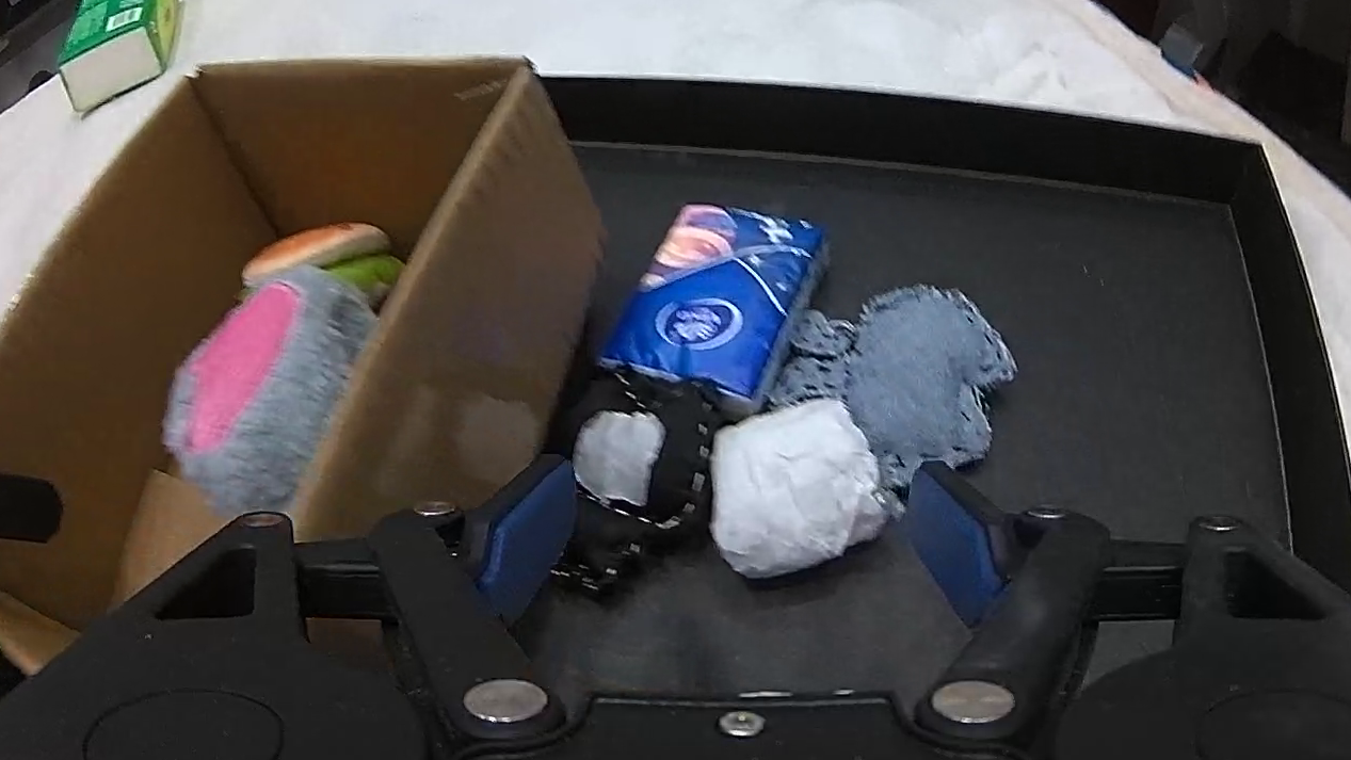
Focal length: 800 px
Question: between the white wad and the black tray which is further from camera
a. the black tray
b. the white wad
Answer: a

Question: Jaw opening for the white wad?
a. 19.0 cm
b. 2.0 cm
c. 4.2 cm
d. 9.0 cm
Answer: c

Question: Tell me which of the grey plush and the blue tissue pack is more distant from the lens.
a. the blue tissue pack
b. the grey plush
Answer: a

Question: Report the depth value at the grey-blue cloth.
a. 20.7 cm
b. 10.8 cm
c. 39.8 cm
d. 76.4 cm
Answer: a

